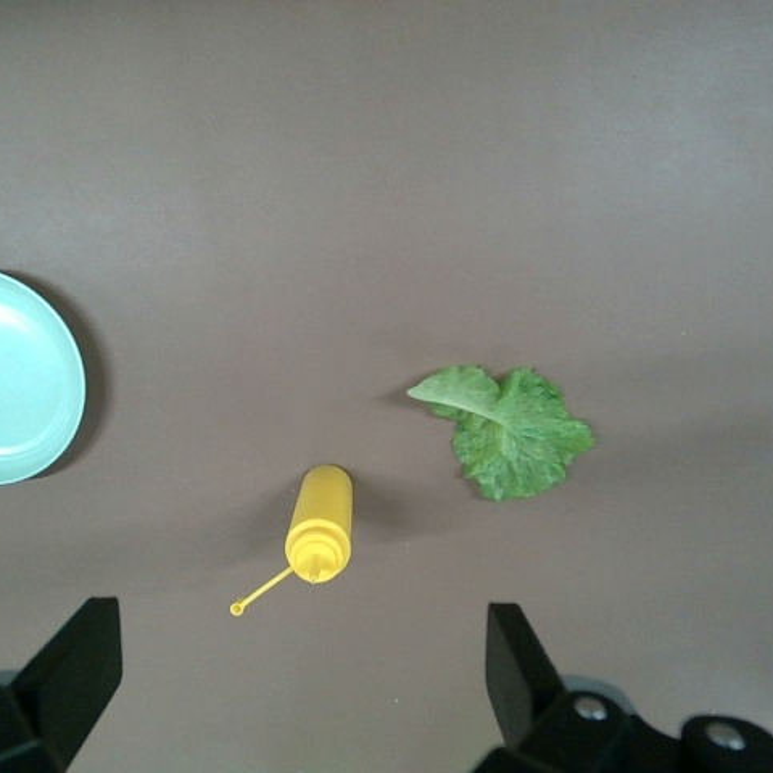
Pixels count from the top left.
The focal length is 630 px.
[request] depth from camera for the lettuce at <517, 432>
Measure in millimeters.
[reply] That's 551 mm.
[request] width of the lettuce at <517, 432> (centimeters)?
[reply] Approximately 10.8 cm.
